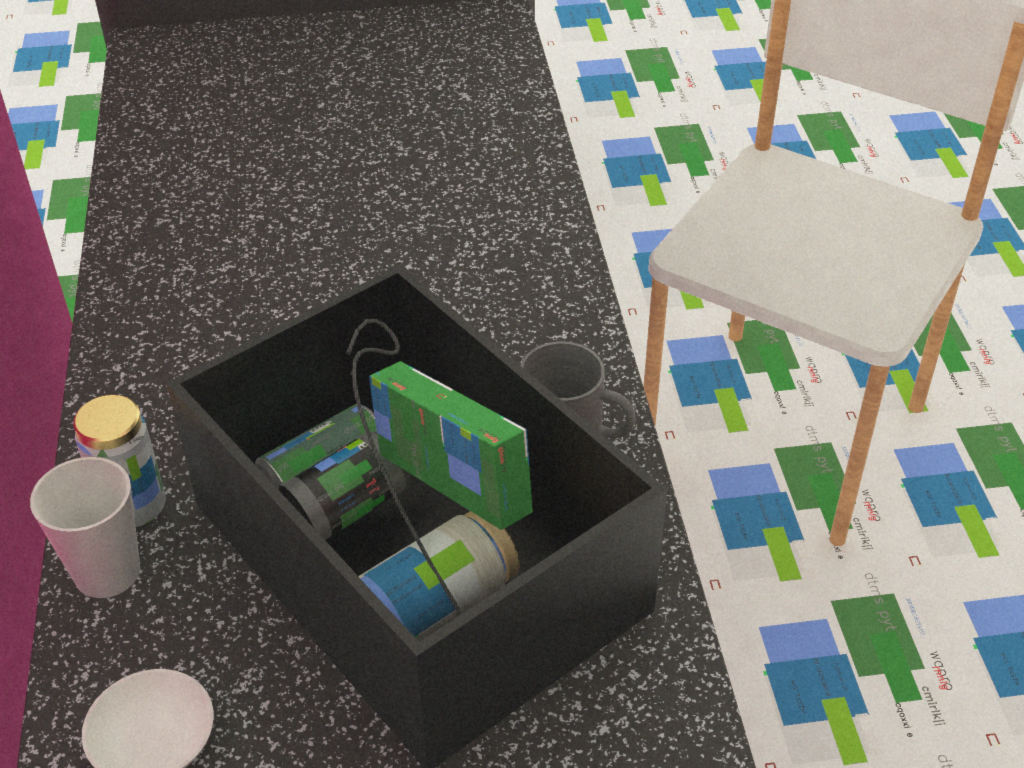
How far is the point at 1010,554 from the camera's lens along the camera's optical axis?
2408 millimetres

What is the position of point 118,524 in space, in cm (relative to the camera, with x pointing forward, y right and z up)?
(123.5, -34.8, -12.4)

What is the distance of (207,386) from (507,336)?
38.7 centimetres

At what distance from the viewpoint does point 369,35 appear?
2006 mm

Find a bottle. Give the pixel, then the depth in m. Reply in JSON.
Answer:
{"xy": [343, 486], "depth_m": 1.277}

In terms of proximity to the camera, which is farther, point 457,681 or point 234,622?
point 234,622

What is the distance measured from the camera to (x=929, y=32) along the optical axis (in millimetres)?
2175

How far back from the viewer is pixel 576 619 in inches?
46.78

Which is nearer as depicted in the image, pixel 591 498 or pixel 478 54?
pixel 591 498

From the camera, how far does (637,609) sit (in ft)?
4.124

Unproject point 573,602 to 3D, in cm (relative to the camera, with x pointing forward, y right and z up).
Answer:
(116.7, 5.1, -18.3)

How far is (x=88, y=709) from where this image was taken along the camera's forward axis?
3.979 ft

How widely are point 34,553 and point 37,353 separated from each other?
1.070 ft

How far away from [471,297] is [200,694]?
58.5cm

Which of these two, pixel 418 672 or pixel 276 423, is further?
pixel 276 423

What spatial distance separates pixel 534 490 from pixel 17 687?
2.939 ft

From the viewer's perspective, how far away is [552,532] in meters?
1.346

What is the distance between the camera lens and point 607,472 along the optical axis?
1.214 meters
